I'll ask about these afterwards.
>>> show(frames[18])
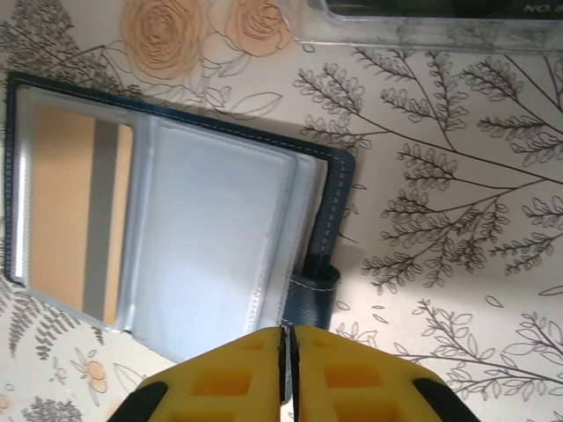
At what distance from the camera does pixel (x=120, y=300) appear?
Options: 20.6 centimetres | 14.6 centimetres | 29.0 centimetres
14.6 centimetres
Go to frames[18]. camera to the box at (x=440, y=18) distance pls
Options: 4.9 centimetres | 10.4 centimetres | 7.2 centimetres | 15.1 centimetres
10.4 centimetres
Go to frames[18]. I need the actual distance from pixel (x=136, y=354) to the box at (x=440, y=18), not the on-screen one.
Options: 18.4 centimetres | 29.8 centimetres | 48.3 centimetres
18.4 centimetres
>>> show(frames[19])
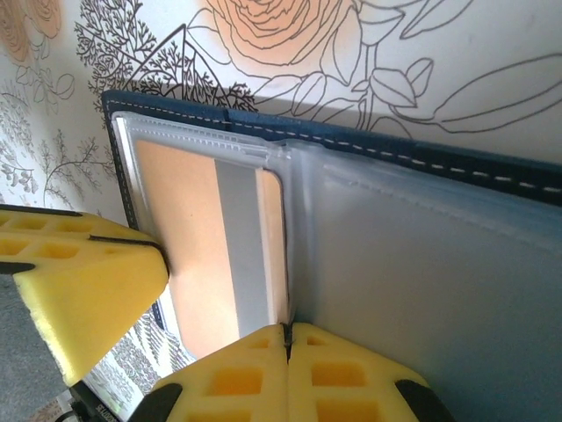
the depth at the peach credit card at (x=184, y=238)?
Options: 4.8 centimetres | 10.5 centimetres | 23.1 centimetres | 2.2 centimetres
10.5 centimetres
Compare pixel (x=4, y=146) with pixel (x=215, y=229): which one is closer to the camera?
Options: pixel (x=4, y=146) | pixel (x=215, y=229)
pixel (x=215, y=229)
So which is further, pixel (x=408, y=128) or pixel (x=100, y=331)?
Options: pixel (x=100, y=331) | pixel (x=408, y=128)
pixel (x=100, y=331)
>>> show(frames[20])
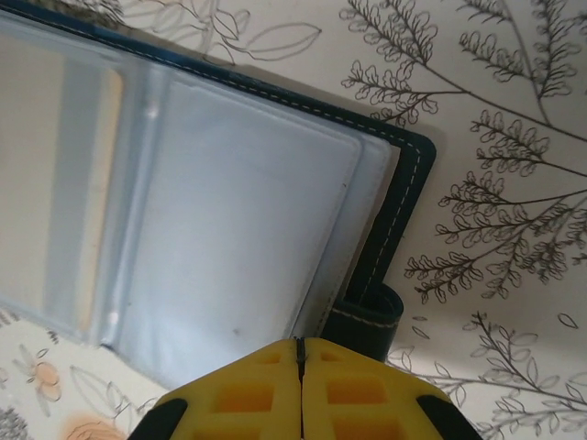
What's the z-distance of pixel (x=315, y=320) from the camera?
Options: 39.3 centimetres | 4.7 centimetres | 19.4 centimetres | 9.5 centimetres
9.5 centimetres
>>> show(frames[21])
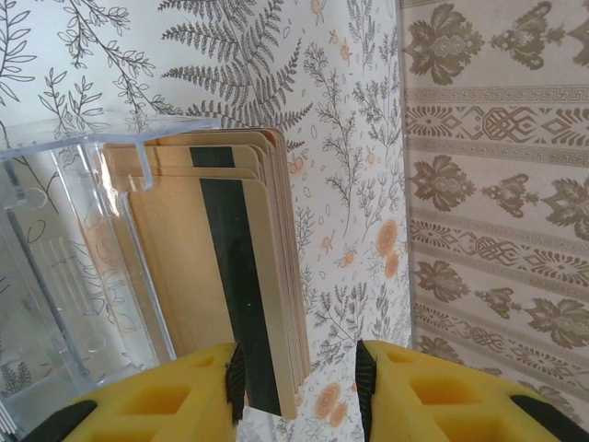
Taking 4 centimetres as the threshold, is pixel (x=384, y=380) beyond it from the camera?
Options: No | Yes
Yes
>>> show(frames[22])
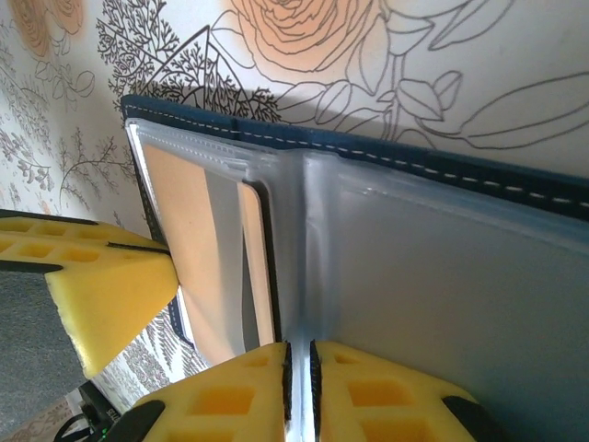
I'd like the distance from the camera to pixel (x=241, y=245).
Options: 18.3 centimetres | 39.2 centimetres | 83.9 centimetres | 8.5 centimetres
8.5 centimetres
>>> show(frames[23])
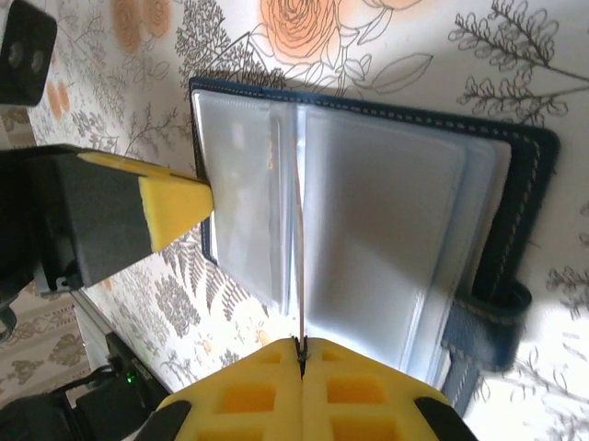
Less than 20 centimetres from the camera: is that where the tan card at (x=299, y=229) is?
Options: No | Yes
Yes
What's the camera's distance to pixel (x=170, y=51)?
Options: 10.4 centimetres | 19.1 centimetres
19.1 centimetres
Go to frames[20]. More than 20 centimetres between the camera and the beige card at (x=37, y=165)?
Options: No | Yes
No
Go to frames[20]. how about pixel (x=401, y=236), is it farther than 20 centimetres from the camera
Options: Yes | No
No
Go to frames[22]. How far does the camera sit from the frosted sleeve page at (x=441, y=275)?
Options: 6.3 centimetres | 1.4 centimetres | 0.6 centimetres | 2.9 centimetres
6.3 centimetres
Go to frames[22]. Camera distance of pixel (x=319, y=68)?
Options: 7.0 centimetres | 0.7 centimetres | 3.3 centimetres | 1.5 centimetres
7.0 centimetres
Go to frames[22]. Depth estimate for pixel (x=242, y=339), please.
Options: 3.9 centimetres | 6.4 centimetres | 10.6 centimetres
10.6 centimetres
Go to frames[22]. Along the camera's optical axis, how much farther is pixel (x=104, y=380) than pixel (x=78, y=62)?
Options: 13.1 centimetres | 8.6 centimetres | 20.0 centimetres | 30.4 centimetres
20.0 centimetres
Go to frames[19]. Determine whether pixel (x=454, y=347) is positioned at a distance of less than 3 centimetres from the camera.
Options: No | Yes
No
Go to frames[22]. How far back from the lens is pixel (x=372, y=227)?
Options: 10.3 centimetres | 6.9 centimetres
6.9 centimetres
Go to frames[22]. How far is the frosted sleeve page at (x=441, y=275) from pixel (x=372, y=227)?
1.5 centimetres
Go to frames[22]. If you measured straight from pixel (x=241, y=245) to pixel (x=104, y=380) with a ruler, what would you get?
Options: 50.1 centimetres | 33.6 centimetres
33.6 centimetres
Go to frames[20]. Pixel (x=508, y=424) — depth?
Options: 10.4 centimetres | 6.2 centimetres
10.4 centimetres
